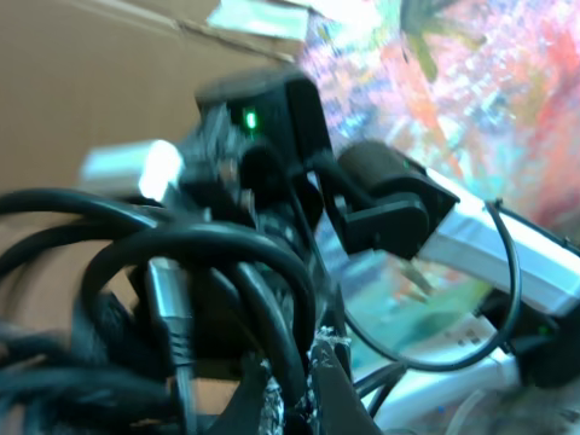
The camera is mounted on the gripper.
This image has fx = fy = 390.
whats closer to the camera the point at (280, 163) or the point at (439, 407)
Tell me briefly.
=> I'd say the point at (280, 163).
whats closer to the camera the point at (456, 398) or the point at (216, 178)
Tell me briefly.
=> I'd say the point at (216, 178).
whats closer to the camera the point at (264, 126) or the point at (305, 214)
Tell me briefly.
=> I'd say the point at (264, 126).
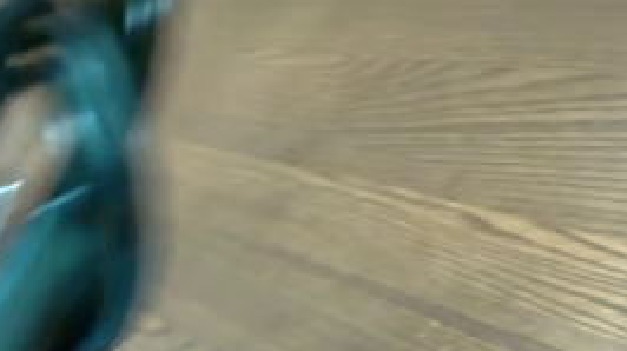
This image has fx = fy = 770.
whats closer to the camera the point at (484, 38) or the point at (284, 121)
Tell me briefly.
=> I'd say the point at (484, 38).
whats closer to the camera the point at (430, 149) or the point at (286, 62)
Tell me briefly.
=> I'd say the point at (430, 149).
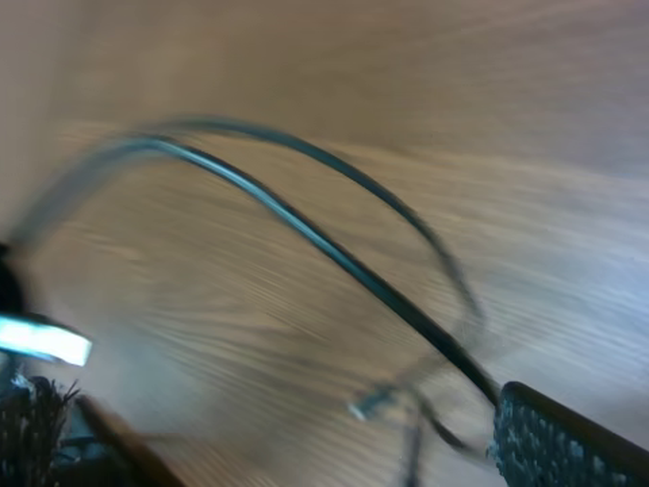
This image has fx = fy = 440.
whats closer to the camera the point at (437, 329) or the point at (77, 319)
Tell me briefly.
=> I'd say the point at (437, 329).
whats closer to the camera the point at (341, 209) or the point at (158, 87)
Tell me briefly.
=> I'd say the point at (341, 209).
